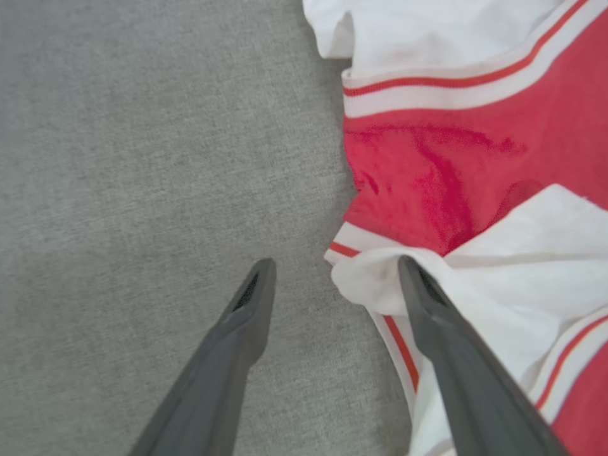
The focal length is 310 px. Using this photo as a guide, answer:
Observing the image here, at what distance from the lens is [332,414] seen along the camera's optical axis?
6.14 inches

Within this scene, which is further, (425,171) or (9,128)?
(9,128)

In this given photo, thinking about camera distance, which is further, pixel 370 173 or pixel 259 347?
pixel 370 173

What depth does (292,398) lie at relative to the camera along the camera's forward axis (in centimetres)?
15.9

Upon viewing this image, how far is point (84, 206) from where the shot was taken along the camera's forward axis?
18.7 centimetres

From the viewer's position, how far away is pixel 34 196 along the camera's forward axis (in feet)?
0.636

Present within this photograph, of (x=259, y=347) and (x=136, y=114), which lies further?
(x=136, y=114)

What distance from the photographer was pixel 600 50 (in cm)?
15.5

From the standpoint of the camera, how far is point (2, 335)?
186 millimetres

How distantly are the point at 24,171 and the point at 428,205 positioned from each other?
0.765 ft

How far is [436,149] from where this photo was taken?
0.502 feet

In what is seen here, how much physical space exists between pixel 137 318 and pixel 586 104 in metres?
0.272

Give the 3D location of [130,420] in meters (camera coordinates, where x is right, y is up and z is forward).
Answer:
(-0.087, -0.097, 0.168)

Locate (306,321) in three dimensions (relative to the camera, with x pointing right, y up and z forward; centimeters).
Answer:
(0.2, -4.7, 16.2)

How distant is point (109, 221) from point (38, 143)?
0.237ft

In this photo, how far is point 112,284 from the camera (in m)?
0.178

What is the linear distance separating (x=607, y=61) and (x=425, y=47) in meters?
0.118
